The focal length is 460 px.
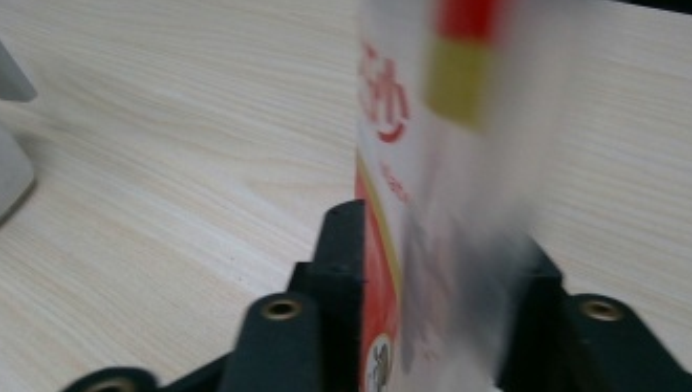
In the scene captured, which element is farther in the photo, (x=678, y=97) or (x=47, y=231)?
(x=678, y=97)

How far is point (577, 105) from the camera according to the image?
28.2 cm

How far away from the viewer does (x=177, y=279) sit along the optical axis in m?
0.201

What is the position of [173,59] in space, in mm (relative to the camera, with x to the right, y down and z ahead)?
(-128, -101, 349)

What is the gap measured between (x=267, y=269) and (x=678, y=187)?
8.34 inches

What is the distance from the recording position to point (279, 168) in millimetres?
252

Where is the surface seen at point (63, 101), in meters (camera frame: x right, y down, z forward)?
(-0.185, -0.062, 0.313)

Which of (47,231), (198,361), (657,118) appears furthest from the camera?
(657,118)

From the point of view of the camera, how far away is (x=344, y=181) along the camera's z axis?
0.241 meters

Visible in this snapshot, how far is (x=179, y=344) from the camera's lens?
0.584 ft

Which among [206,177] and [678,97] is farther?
[678,97]

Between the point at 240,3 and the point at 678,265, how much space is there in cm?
39.5

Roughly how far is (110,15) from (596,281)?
431 mm

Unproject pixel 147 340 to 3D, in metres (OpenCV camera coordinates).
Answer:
(-0.077, 0.057, 0.181)

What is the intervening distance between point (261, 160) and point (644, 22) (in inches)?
13.39

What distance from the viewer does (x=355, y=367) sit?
8.0cm

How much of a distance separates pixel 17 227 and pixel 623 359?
261 millimetres

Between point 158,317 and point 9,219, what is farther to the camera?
point 9,219

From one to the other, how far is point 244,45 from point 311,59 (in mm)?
60

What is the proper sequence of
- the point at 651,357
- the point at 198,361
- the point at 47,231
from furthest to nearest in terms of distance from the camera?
the point at 47,231 → the point at 198,361 → the point at 651,357

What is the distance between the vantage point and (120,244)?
0.715 ft

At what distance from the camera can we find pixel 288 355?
6.2cm

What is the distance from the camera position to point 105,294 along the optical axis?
0.649 ft
